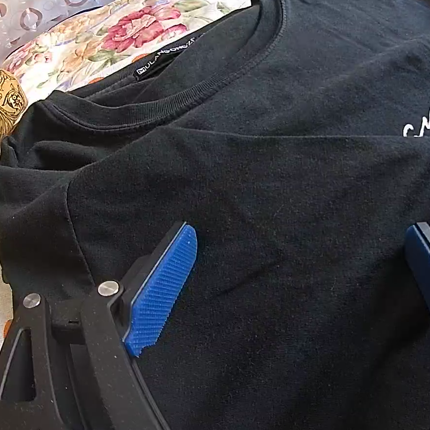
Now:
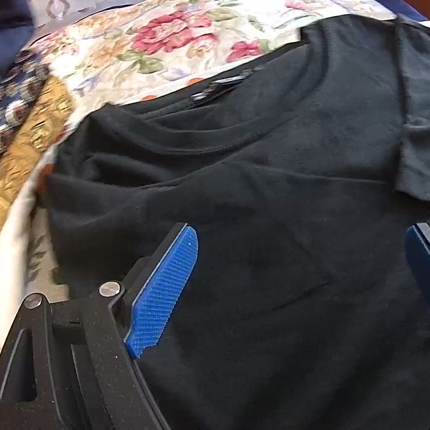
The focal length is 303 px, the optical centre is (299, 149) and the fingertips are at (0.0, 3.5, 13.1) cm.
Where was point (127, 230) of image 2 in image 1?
[55, 213]
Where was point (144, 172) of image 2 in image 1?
[84, 153]
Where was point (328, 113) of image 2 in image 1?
[279, 69]
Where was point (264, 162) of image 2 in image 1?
[203, 126]
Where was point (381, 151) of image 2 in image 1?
[341, 103]
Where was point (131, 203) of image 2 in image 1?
[59, 184]
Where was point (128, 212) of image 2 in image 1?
[55, 195]
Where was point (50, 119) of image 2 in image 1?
[0, 114]
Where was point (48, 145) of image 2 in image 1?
out of view
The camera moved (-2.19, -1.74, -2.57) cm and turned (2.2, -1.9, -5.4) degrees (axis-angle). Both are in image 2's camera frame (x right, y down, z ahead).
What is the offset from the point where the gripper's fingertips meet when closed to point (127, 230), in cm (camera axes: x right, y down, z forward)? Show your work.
Match in image 1: (55, 213)
Lens distortion: too large to triangulate
Estimated depth ≈ 13.0 cm
Right of the camera ≈ -8.6 cm
Down from the camera ≈ 4.0 cm
From the fingertips = (right, down, depth) − fingertips = (-8.6, 4.0, 13.0) − (0.0, 3.5, 13.1) = (-8.6, 0.5, -0.1) cm
Is that point where the fingertips would close? no
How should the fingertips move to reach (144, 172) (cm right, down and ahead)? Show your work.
Match in image 1: (84, 153)
Lens distortion: too large to triangulate
Estimated depth ≈ 16.7 cm
Right of the camera ≈ -9.4 cm
Down from the camera ≈ 1.4 cm
From the fingertips = (right, down, depth) − fingertips = (-9.4, 1.4, 16.7) − (0.0, 3.5, 13.1) = (-9.4, -2.1, 3.6) cm
Is that point where the fingertips would close? no
